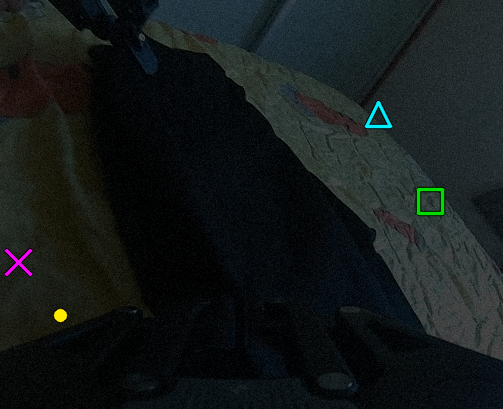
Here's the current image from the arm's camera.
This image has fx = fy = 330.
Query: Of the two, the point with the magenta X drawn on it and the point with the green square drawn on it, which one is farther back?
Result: The point with the green square drawn on it is the farther one.
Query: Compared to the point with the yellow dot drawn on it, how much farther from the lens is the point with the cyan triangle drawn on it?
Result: Estimated 1418 mm.
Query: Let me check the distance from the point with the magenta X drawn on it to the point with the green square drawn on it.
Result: Estimated: 714 mm.
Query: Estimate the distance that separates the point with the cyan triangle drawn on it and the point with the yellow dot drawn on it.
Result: Roughly 1674 mm.
